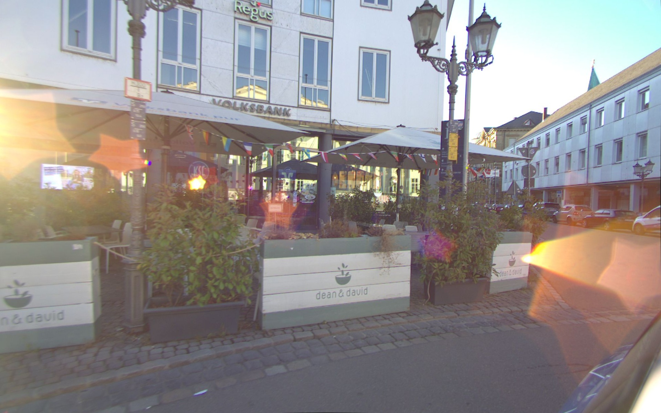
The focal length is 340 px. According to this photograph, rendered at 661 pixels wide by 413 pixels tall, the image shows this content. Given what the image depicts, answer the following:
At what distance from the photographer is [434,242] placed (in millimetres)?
4918

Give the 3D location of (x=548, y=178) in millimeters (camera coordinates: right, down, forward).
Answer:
(30189, -3184, 46420)

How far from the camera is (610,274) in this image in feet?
24.1

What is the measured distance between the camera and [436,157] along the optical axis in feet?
23.1

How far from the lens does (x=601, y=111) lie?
3429cm

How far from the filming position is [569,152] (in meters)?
40.6

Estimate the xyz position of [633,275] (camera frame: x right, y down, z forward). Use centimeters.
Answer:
(649, 149, 721)

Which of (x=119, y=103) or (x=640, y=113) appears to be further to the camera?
(x=640, y=113)

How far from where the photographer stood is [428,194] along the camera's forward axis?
4.92 m

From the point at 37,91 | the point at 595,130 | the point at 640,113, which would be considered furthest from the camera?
the point at 595,130

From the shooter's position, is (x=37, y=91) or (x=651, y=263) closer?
(x=37, y=91)

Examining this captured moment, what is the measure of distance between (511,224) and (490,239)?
2.28m

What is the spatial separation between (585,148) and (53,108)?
150 feet

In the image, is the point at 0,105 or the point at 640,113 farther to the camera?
the point at 640,113

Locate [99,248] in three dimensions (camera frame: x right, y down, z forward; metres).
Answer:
(-2.39, 0.47, 3.62)

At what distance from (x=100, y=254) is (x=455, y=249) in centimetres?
437

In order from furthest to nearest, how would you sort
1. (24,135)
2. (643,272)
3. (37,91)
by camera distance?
(24,135), (643,272), (37,91)

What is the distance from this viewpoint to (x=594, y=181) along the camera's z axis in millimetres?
35091

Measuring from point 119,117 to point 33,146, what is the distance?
16.9 ft

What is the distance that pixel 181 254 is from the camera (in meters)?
4.43

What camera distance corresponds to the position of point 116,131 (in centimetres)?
780

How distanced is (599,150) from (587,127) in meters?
4.20

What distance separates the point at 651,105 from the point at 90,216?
122 ft
